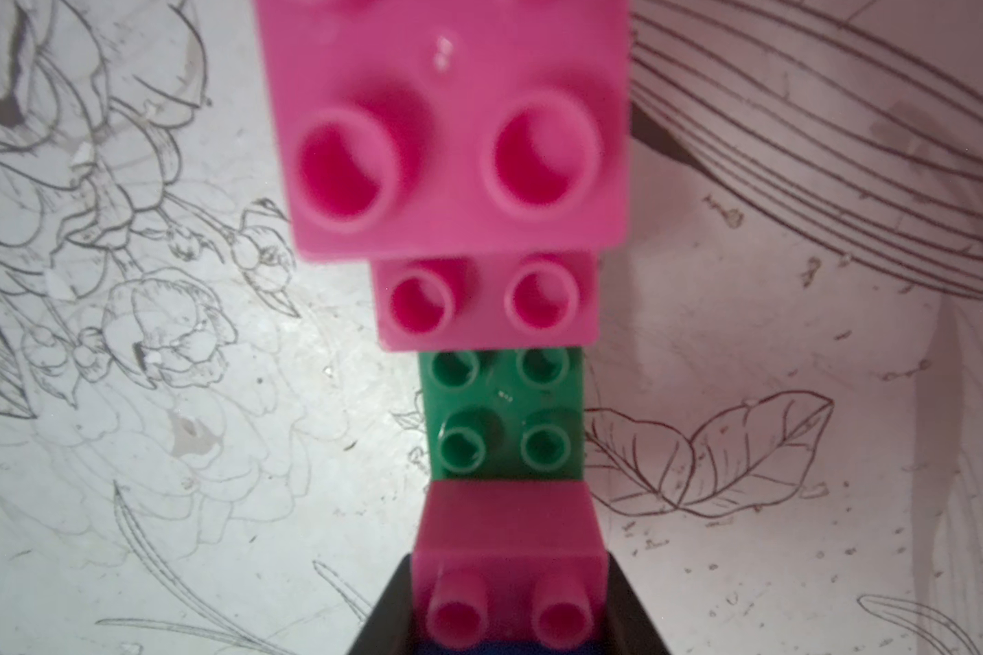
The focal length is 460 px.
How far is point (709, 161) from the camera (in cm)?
9.5
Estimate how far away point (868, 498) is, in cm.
11.5
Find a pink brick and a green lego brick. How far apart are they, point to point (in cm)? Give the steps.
Pink brick: at (511, 558), depth ≈ 7.2 cm
Green lego brick: at (501, 401), depth ≈ 8.7 cm
Difference in the image plane ≈ 2.0 cm
Depth difference = 8.7 - 7.2 = 1.5 cm
Total distance = √(difference in the image plane² + depth difference²) = √(2.0² + 1.5²) = 2.5 cm
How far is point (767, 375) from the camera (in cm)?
10.7
